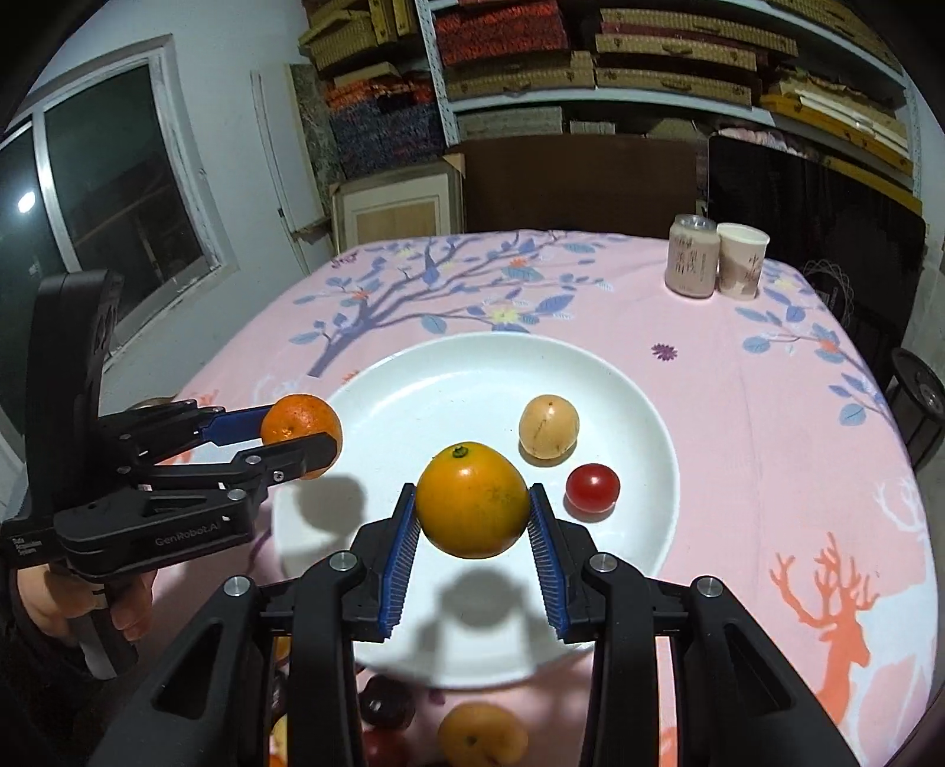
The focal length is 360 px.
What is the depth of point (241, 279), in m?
1.18
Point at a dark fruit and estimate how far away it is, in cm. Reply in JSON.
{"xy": [385, 701], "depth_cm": 12.6}
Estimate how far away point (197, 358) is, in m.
1.08
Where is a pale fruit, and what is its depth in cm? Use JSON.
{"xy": [549, 424], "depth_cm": 22.1}
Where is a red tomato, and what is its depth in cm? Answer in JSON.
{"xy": [592, 488], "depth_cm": 19.1}
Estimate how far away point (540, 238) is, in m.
0.54
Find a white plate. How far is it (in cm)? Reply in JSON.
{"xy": [473, 627], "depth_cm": 16.6}
